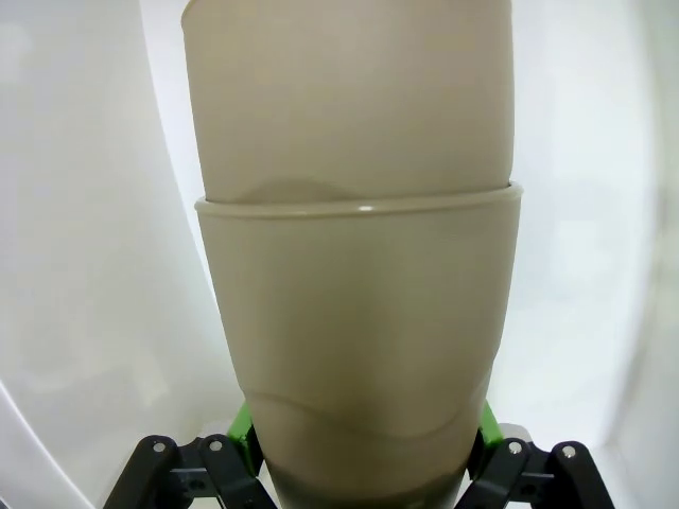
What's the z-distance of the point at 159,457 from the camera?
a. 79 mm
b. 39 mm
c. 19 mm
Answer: a. 79 mm
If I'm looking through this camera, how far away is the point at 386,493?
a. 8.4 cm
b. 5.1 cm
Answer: a. 8.4 cm
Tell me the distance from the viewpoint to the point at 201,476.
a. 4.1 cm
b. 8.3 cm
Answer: b. 8.3 cm
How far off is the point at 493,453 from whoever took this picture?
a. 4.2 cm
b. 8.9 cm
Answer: b. 8.9 cm
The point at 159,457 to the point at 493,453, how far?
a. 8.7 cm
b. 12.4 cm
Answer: a. 8.7 cm
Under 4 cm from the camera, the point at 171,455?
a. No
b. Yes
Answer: a. No
